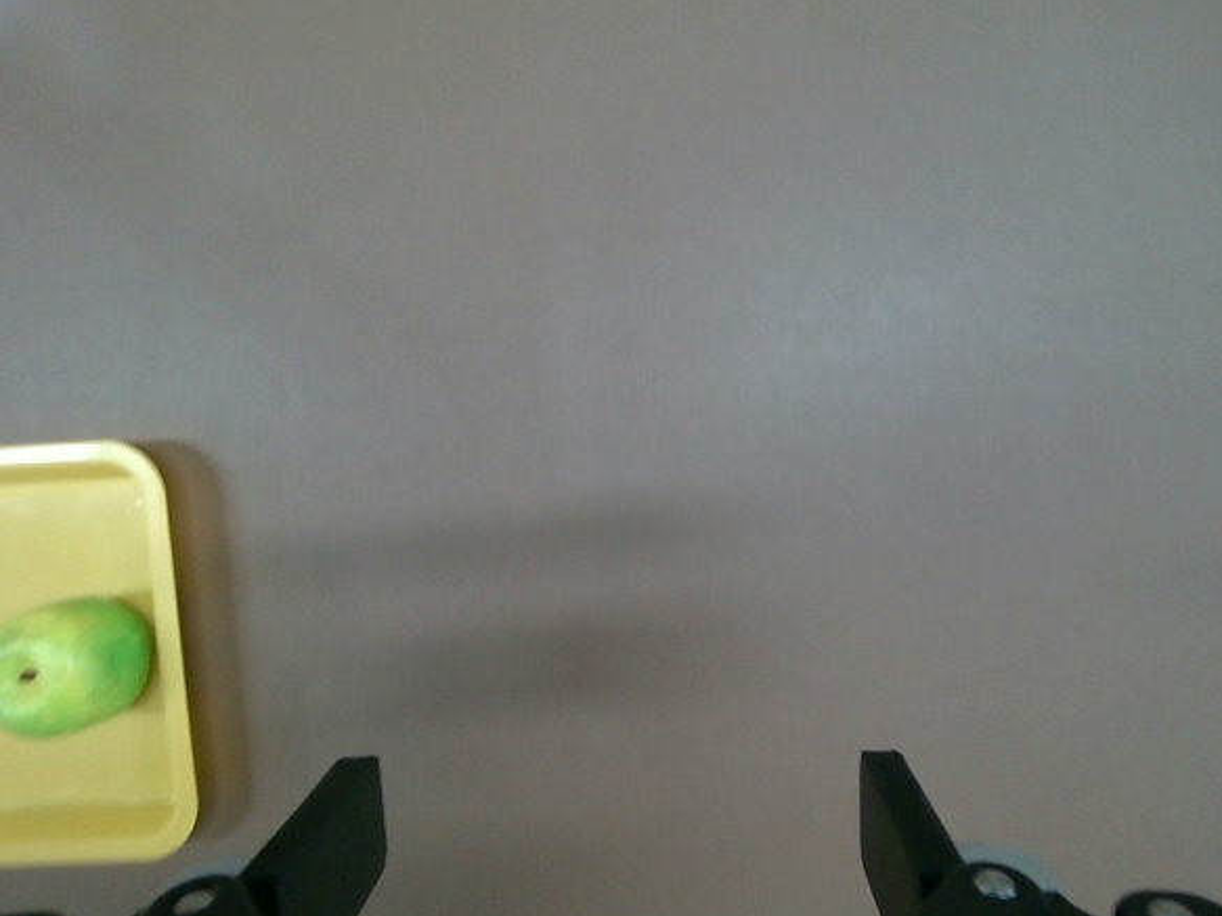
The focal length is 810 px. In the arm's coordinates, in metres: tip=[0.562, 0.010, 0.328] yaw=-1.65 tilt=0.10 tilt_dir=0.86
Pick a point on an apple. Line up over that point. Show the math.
Apple: at (74, 667)
Going straight down, the gripper lands at: (696, 539)
Offset right in the image ≈ -0.352 m
Offset up in the image ≈ -0.064 m
Image right, in the arm's axes = (cos(yaw), sin(yaw)) = (cos(-1.65), sin(-1.65)) = (-0.079, -0.997)
Image up, in the arm's axes = (-sin(yaw), cos(yaw)) = (0.997, -0.079)
Move = offset right × image right + offset up × image up = -0.352 × (-0.079, -0.997) + (-0.064) × (0.997, -0.079) = (-0.036, 0.356) m
New position = tip + move = (0.562, 0.010) + (-0.036, 0.356) = (0.526, 0.366) m
Distance to move = √((-0.036)² + 0.356²) = 0.358 m
Lined up before moving (within 0.02 m)? 0.358 ≥ 0.02, so no
